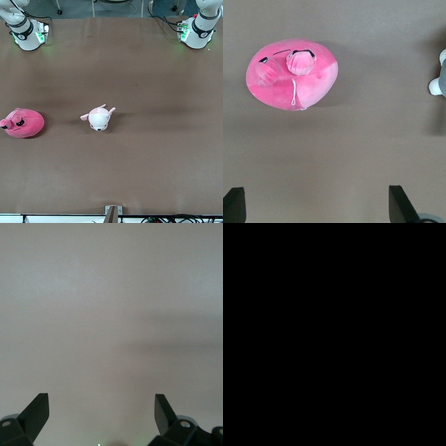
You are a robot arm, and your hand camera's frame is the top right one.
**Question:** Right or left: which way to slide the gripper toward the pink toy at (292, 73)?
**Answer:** left

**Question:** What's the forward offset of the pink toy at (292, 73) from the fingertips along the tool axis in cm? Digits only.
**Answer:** 28.1

